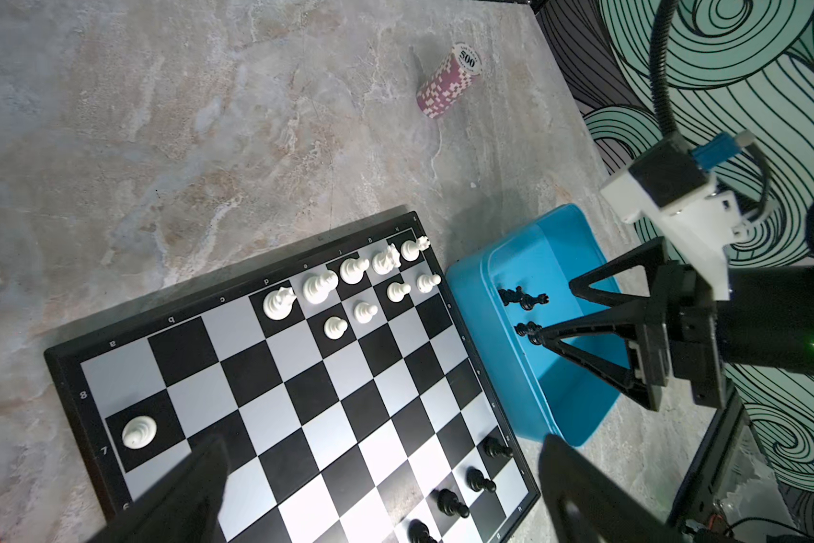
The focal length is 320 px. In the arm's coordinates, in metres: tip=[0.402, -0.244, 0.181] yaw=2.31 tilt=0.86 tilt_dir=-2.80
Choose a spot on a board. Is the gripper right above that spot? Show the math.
Board: at (328, 405)
Going straight down, the gripper lands at: (288, 407)
Error right in the picture ≈ 0.029 m
Error up in the picture ≈ 0.001 m
Picture right, in the arm's axes = (cos(yaw), sin(yaw)) = (cos(2.31), sin(2.31)) = (-0.674, 0.739)
Picture up, in the arm's axes = (-sin(yaw), cos(yaw)) = (-0.739, -0.674)
Move = error right × picture right + error up × picture up = 0.029 × (-0.674, 0.739) + 0.001 × (-0.739, -0.674) = (-0.020, 0.021) m
Target = tip + move = (0.402, -0.244) + (-0.020, 0.021) = (0.382, -0.223) m
Length of the move = √((-0.020)² + 0.021²) = 0.029 m
Lined up (within 0.02 m)? 0.029 ≥ 0.02, so no
